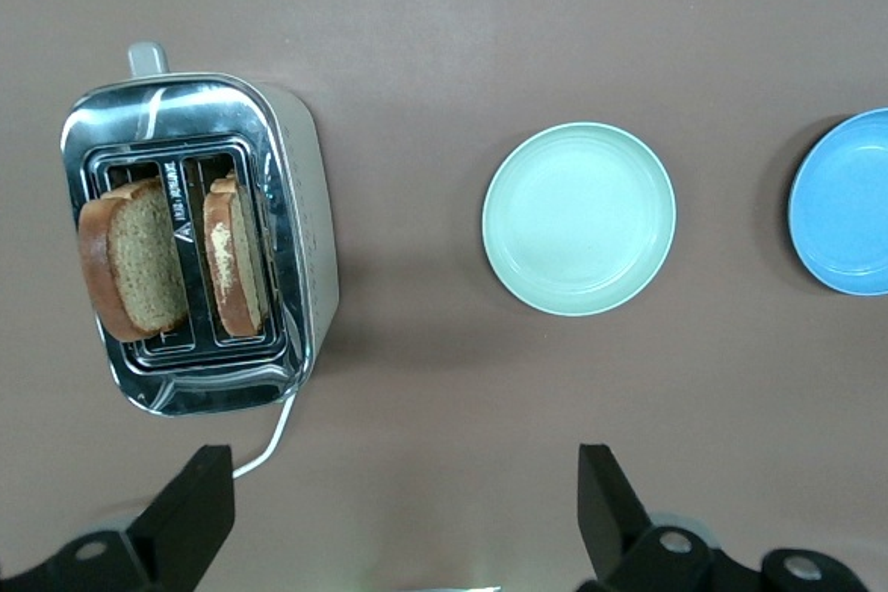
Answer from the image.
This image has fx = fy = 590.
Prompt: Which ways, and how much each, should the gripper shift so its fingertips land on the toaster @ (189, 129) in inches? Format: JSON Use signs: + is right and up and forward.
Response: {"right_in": -6.4, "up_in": 4.4, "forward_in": 9.5}

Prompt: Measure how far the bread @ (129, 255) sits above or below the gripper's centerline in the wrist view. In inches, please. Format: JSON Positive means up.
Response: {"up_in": 1.2}

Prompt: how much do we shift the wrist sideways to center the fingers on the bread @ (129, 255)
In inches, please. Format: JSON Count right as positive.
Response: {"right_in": -7.8}

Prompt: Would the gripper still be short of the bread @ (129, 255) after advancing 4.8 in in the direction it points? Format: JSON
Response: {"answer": true}

